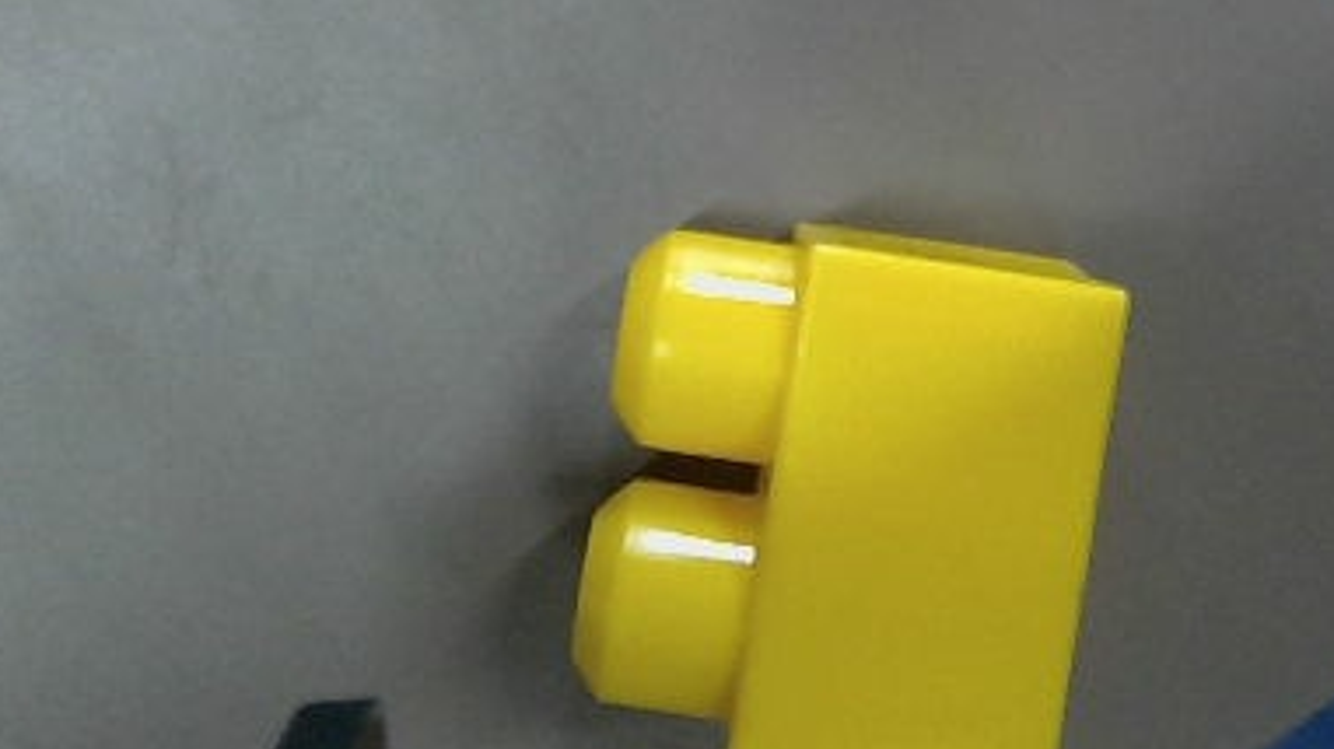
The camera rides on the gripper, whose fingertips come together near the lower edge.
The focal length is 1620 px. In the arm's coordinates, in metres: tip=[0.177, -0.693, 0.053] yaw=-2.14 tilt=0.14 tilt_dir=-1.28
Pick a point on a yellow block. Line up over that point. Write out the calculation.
Yellow block: at (873, 614)
Where the gripper would land: (861, 643)
Offset right in the image ≈ 0.001 m
Offset up in the image ≈ 0.003 m
Image right, in the arm's axes = (cos(yaw), sin(yaw)) = (cos(-2.14), sin(-2.14)) = (-0.539, -0.842)
Image up, in the arm's axes = (-sin(yaw), cos(yaw)) = (0.842, -0.539)
Move = offset right · image right + offset up · image up = 0.001 · (-0.539, -0.842) + 0.003 · (0.842, -0.539) = (0.002, -0.002) m
Goal = tip + move = (0.177, -0.693) + (0.002, -0.002) = (0.179, -0.695) m
Distance to move = √(0.002² + (-0.002)²) = 0.003 m
Lined up before the move (within 0.02 m)? 0.003 < 0.02, so yes
